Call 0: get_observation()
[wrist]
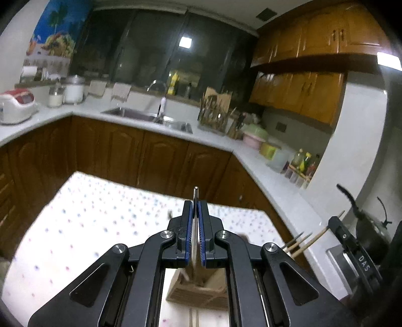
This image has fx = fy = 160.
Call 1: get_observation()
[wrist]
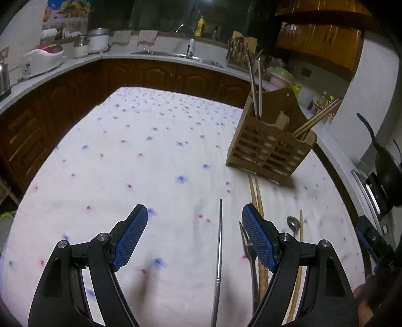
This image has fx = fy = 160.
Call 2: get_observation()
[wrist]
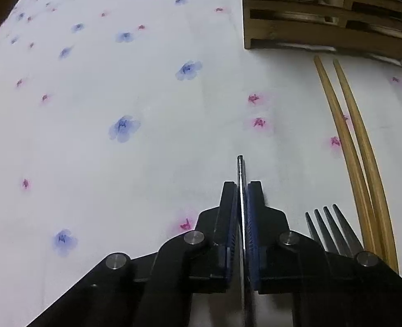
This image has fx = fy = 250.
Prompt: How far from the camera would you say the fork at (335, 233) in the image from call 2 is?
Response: 4.3 inches

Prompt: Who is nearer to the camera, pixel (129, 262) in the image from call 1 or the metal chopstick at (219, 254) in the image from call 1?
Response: pixel (129, 262) in the image from call 1

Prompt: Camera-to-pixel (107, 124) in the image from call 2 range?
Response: 6.1 inches

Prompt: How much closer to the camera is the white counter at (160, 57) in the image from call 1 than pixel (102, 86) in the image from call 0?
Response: 13.2 inches

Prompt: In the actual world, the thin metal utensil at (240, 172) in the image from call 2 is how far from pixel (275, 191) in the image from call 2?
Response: 0.8 inches

